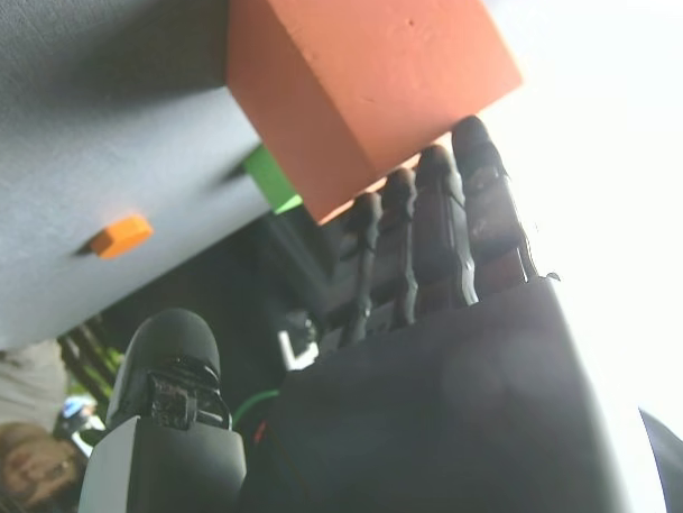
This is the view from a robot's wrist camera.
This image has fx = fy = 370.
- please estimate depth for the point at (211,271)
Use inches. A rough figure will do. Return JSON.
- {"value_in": 30}
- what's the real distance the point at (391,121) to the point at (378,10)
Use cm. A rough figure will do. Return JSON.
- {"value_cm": 4}
